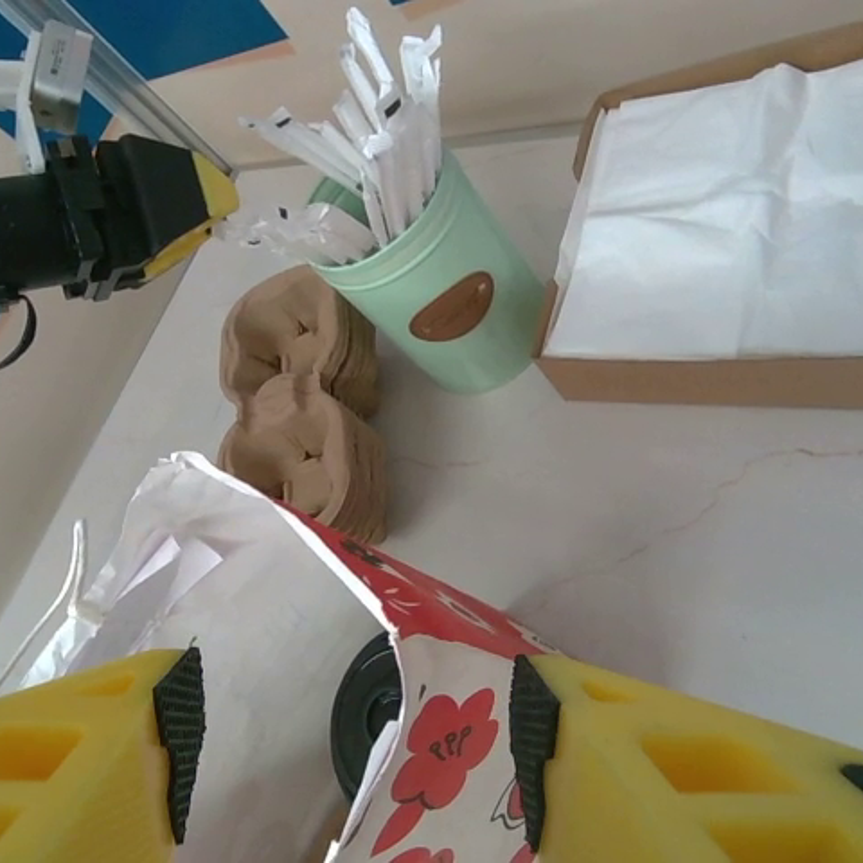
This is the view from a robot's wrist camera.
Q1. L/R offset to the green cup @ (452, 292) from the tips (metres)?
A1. For the green cup @ (452, 292): 0.057 metres right.

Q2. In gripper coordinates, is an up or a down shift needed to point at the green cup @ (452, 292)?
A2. In the gripper's frame, the vertical direction toward the green cup @ (452, 292) is down.

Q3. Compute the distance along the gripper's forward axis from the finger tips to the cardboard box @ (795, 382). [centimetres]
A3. Close to 26.1 centimetres.

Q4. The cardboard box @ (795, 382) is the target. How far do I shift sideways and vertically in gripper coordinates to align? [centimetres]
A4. The gripper should go 22.3 centimetres right and 6.4 centimetres down.

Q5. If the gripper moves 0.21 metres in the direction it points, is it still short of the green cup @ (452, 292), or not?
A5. Yep

